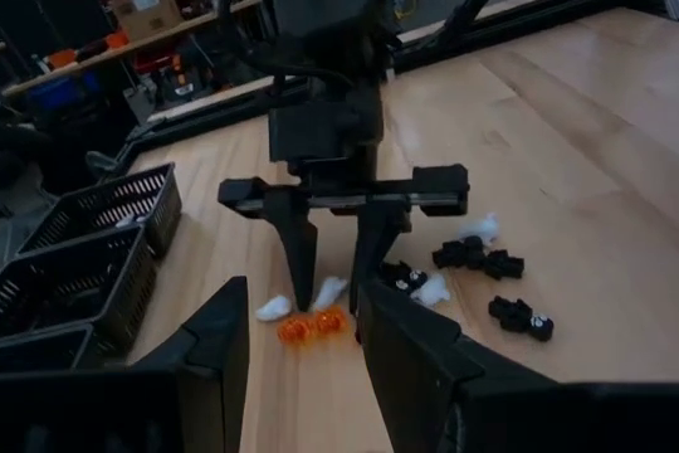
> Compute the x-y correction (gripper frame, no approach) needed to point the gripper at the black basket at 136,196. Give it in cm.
18.6 centimeters to the left, 6.7 centimeters down
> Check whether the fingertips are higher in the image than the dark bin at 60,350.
yes
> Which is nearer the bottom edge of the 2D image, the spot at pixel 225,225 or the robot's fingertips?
the robot's fingertips
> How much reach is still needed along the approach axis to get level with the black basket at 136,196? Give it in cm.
35.3 centimeters
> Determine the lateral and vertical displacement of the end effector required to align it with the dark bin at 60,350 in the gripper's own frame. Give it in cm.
16.8 centimeters to the left, 11.8 centimeters down
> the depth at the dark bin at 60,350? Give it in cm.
27.9 centimeters
